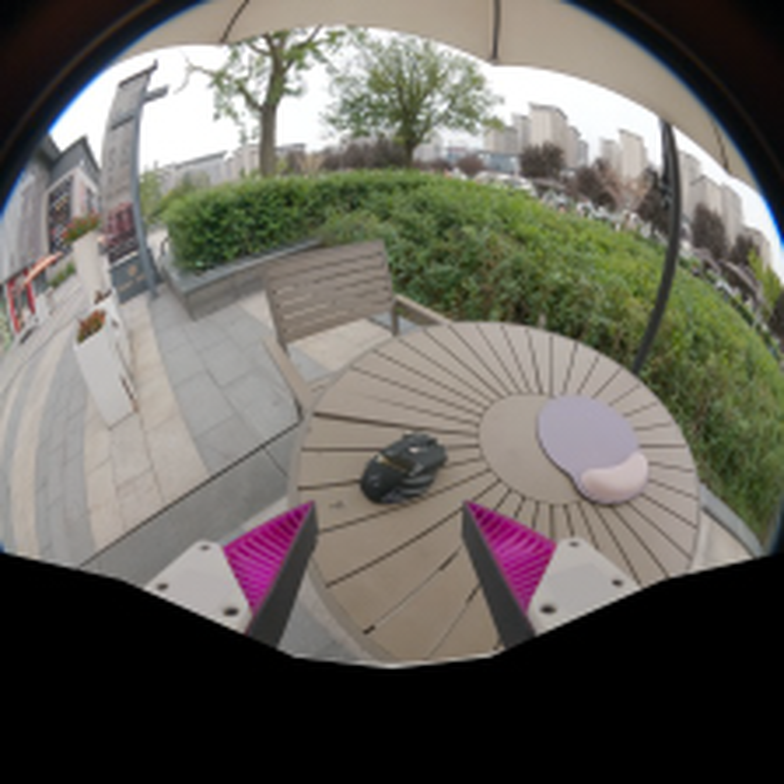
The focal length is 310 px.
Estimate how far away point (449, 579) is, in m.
0.305
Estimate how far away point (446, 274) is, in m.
2.184
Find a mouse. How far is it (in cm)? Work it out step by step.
Pixel: (407, 467)
Edge pixels: (375, 499), (432, 442)
Size in the image = sqrt((432 - 375)^2 + (499 - 442)^2) = 81 px
Real size ≈ 11.1 cm
Depth = focal length * real size / size in the image = 310 * 11.1 / 81 = 42.5 cm
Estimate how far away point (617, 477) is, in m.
0.371
